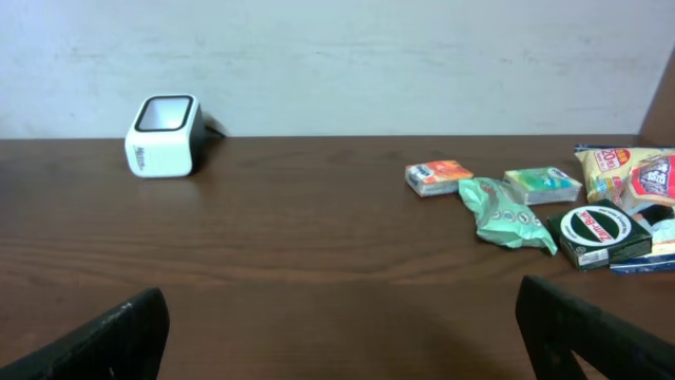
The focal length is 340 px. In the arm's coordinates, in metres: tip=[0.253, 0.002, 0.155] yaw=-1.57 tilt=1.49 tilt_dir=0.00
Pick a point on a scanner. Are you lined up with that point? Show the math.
Scanner: pixel (164, 135)
Spot straight below the gripper: below the picture
Offset right in the picture ≈ -0.228 m
Offset up in the picture ≈ 0.361 m
Picture right, in the arm's axes = (cos(yaw), sin(yaw)) = (cos(-1.57), sin(-1.57)) = (0.001, -1.000)
Picture up, in the arm's axes = (-sin(yaw), cos(yaw)) = (1.000, 0.001)
Move = offset right × picture right + offset up × picture up = -0.228 × (0.001, -1.000) + 0.361 × (1.000, 0.001) = (0.361, 0.228) m
New position = tip + move = (0.253, 0.002) + (0.361, 0.228) = (0.614, 0.230) m
Length of the move = √(0.361² + 0.228²) = 0.427 m
Lined up (within 0.02 m)? 0.427 ≥ 0.02, so no
